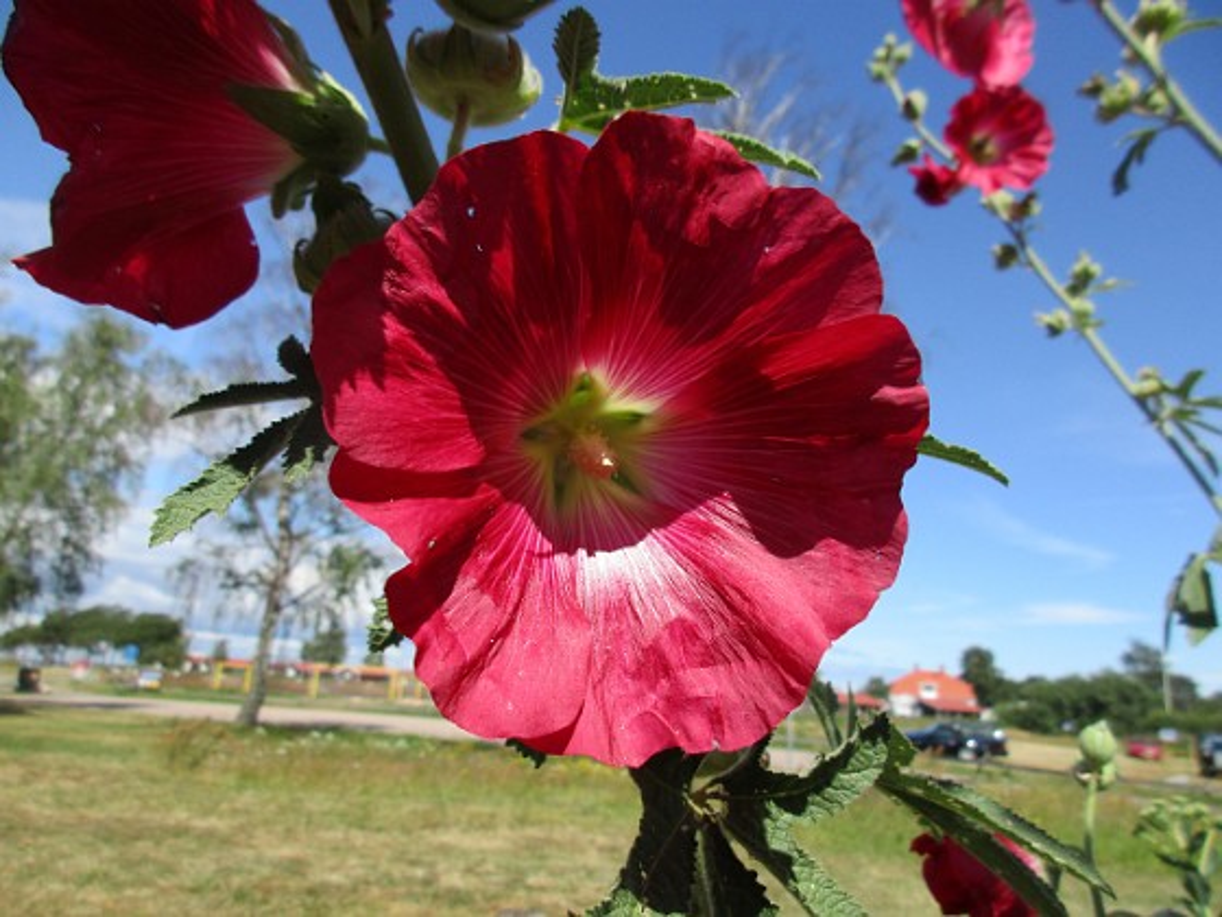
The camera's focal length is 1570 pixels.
The photo places the flower bud at 472,75 at a depth of 27.9cm.
The photo places the spot at 502,298 at a depth of 24.2cm.
The photo places the spot at 695,455 at a depth of 27.7cm.
